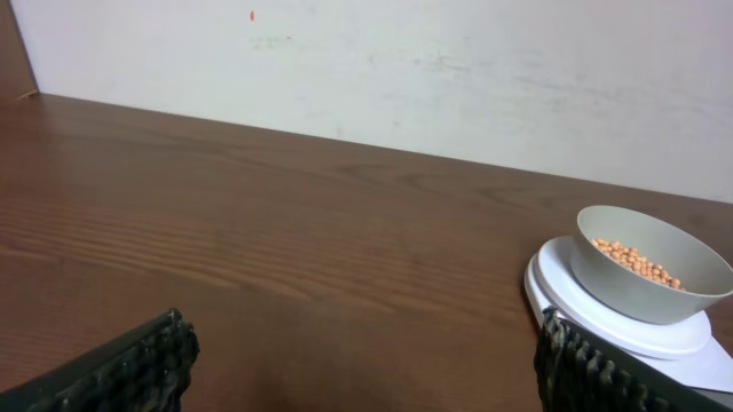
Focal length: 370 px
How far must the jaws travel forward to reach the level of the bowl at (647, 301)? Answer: Estimated 14.4 cm.
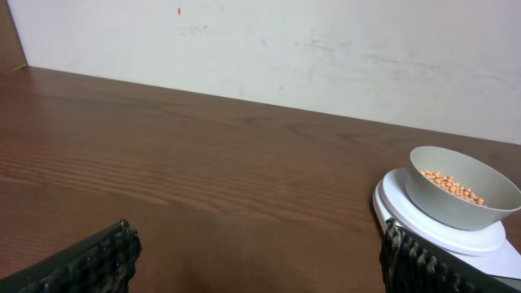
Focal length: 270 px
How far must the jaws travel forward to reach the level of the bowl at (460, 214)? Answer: Estimated 14.4 cm.
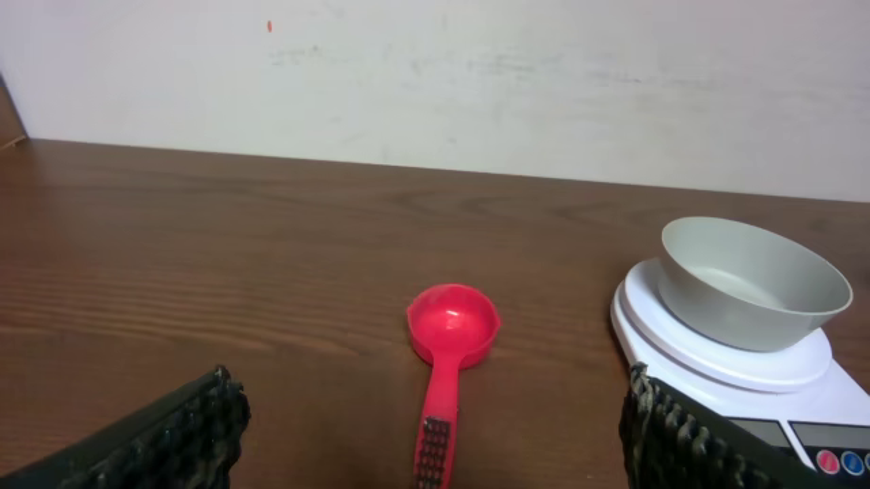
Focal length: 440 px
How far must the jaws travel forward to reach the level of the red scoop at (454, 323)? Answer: Estimated 20.4 cm.
